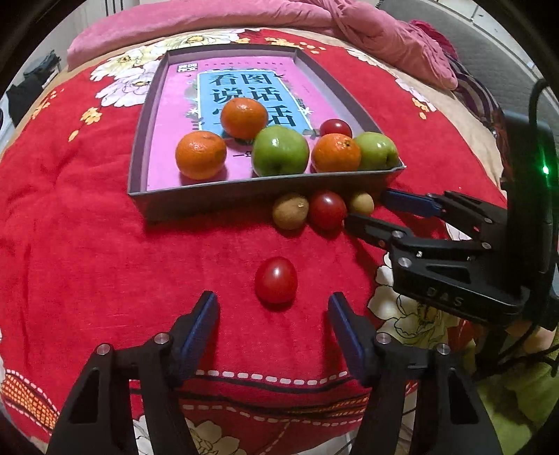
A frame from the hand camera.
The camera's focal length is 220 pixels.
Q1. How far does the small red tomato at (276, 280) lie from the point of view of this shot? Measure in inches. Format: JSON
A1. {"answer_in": 5.0}

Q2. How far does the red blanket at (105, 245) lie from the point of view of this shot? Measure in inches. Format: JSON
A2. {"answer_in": 4.9}

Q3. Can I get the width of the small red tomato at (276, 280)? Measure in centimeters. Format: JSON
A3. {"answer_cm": 2.7}

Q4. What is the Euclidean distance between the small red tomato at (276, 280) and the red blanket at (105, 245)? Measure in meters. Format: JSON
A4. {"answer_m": 0.129}

